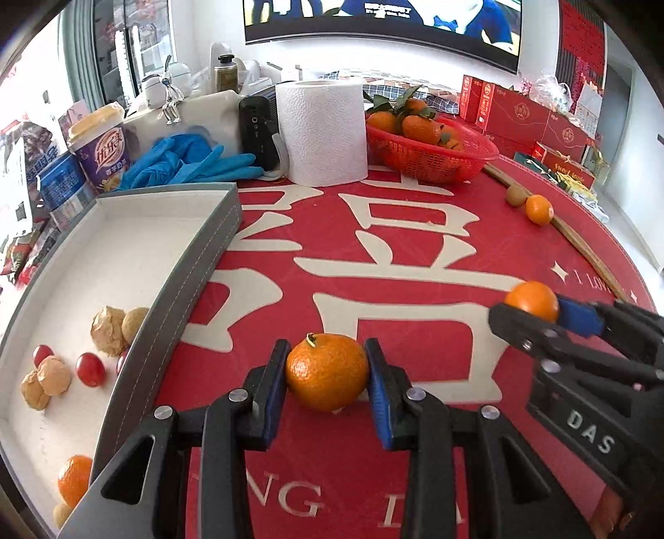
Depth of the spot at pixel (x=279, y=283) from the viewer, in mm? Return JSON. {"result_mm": 159}
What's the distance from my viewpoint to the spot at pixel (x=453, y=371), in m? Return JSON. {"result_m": 0.119}
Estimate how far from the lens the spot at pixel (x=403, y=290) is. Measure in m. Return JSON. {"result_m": 0.153}
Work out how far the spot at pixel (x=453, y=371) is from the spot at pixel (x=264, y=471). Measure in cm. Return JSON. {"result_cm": 10.8}
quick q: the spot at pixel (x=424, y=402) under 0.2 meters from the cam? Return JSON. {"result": true}
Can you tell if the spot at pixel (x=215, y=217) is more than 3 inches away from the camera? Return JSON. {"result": true}
